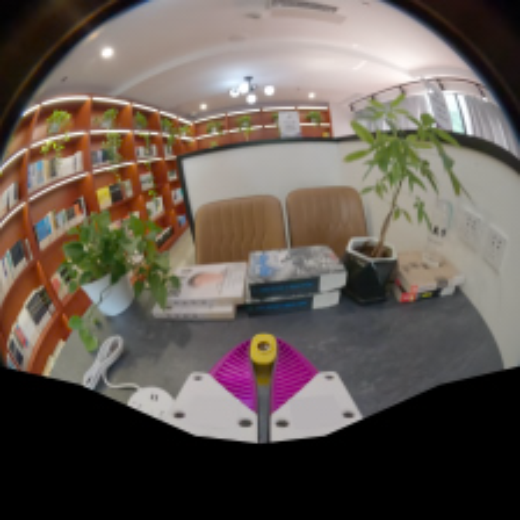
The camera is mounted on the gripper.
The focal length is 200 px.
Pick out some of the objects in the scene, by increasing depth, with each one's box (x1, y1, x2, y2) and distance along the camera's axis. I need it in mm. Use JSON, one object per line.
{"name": "potted plant", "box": [344, 95, 469, 304], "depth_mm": 304}
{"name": "potted plant", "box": [63, 211, 179, 351], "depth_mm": 410}
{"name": "book", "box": [246, 246, 346, 299], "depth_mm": 414}
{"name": "book", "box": [244, 290, 341, 316], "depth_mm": 422}
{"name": "book", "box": [153, 302, 237, 320], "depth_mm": 442}
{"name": "book", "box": [167, 262, 246, 304], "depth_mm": 482}
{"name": "brown leather chair", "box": [195, 195, 288, 265], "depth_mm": 908}
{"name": "brown leather chair", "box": [286, 186, 367, 258], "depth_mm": 965}
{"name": "book", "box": [95, 186, 111, 209], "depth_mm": 1546}
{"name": "potted plant", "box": [135, 111, 149, 130], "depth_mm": 1870}
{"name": "potted plant", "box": [306, 111, 323, 125], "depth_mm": 3656}
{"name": "potted plant", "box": [237, 114, 251, 139], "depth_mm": 3848}
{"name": "potted plant", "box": [207, 121, 223, 135], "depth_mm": 3944}

